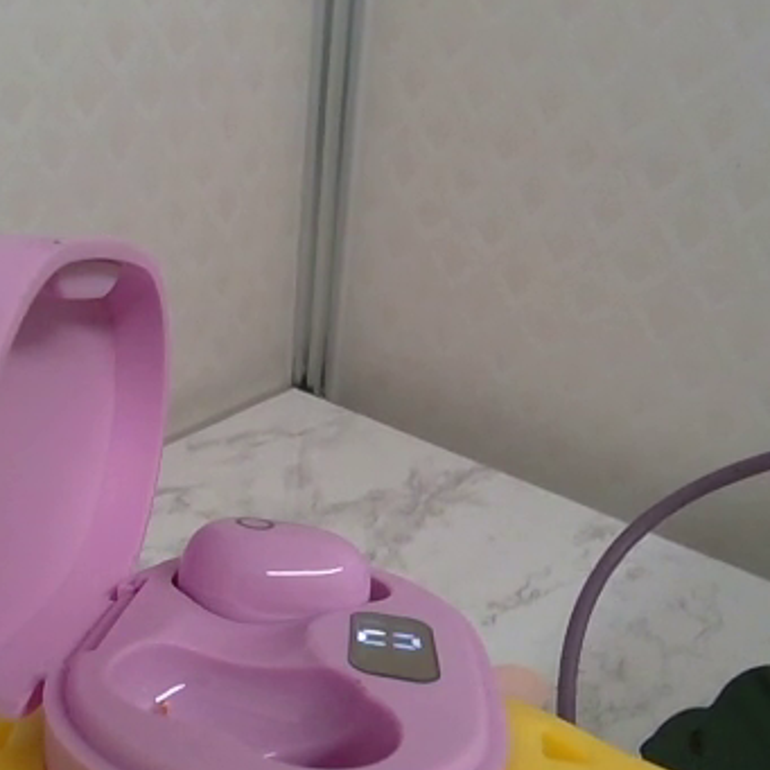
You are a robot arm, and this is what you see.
1. Whats the length of the small pinkish-purple earbud at x=249, y=567
Measure in cm. Answer in a sentence.
The maximum extent of the small pinkish-purple earbud at x=249, y=567 is roughly 2.1 centimetres.
